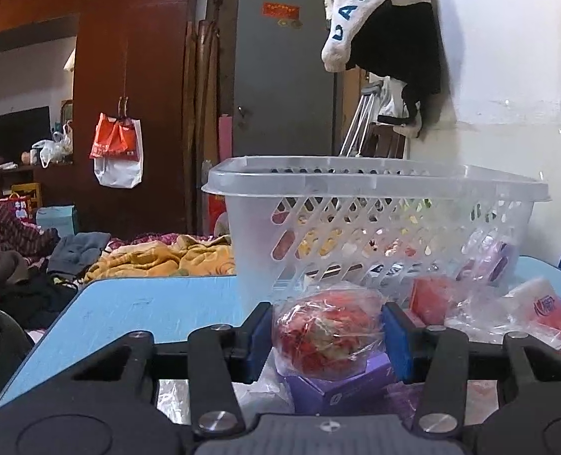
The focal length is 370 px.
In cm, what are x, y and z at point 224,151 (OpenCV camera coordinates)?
(-41.6, -54.5, 265.3)

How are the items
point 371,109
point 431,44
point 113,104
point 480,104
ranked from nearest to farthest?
point 480,104 < point 431,44 < point 371,109 < point 113,104

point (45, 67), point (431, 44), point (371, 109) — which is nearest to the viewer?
point (431, 44)

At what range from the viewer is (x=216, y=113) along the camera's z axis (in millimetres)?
2600

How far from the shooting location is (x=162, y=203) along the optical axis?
2.32m

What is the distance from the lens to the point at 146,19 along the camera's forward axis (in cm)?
200.7

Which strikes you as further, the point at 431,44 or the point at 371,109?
the point at 371,109

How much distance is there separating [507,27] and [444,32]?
372 mm

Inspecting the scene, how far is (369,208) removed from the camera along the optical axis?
0.818ft

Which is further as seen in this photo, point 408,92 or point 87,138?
point 87,138

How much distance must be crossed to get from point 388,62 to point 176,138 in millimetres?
1479

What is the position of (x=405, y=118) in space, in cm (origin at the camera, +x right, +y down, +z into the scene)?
(48.0, -42.7, 134.8)

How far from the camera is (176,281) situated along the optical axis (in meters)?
0.39

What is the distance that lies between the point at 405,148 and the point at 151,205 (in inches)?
62.50

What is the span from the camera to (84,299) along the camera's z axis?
34.2 cm

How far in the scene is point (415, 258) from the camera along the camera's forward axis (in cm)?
26.6

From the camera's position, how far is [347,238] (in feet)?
0.85

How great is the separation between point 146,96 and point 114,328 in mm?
2181

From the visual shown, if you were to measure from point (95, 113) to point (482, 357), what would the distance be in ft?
8.20

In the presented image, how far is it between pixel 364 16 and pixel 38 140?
2385mm

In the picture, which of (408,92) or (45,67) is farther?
(45,67)

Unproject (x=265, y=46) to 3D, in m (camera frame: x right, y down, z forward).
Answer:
(-0.140, -1.295, 2.458)

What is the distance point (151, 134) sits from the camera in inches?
87.07
